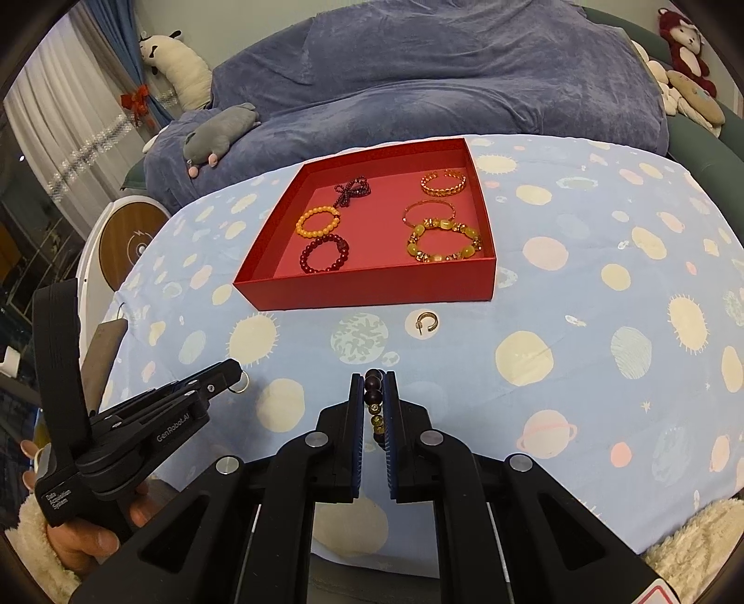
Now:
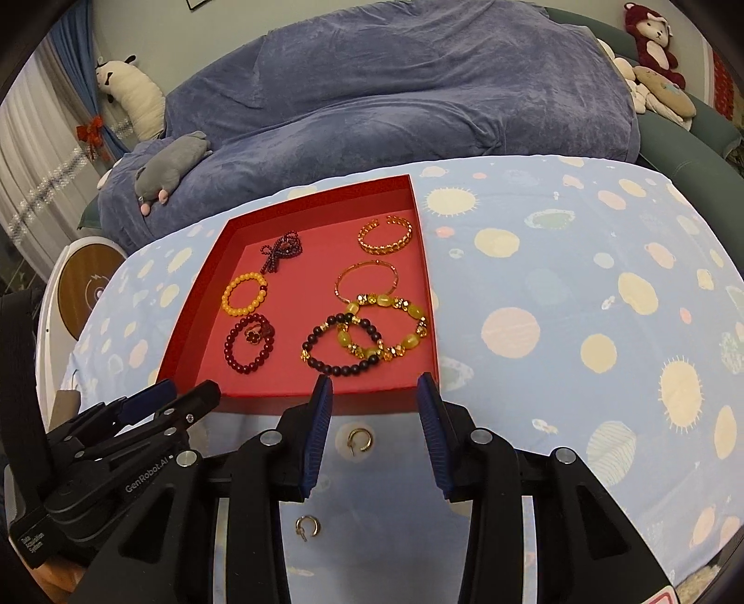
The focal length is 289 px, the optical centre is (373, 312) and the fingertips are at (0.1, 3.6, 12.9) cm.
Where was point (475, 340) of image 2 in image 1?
[518, 255]
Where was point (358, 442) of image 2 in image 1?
[425, 324]
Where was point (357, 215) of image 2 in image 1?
[419, 168]
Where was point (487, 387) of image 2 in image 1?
[528, 287]
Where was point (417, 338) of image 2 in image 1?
[473, 250]
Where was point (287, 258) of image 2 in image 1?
[357, 196]
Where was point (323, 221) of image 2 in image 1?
[389, 171]
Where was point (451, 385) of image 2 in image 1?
[501, 284]
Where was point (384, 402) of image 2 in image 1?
[448, 291]
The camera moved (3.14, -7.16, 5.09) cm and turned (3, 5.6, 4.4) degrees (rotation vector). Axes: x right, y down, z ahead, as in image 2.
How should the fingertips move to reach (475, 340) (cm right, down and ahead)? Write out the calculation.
In image 1: (518, 255)
Lens distortion: too large to triangulate
Depth by eye ~ 21.1 cm
Right of the camera ~ 7.8 cm
Down from the camera ~ 2.1 cm
From the fingertips = (right, down, depth) - fingertips = (7.8, 2.1, 21.1) - (0.1, 3.6, 12.9) = (7.7, -1.5, 8.2) cm
Between the fingers? no
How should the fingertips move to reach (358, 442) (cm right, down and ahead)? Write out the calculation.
In image 1: (425, 324)
Lens distortion: too large to triangulate
Depth by eye ~ 18.7 cm
Right of the camera ~ -1.1 cm
Down from the camera ~ 9.1 cm
From the fingertips = (right, down, depth) - fingertips = (-1.1, 9.1, 18.7) - (0.1, 3.6, 12.9) = (-1.2, 5.5, 5.8) cm
Between the fingers? no
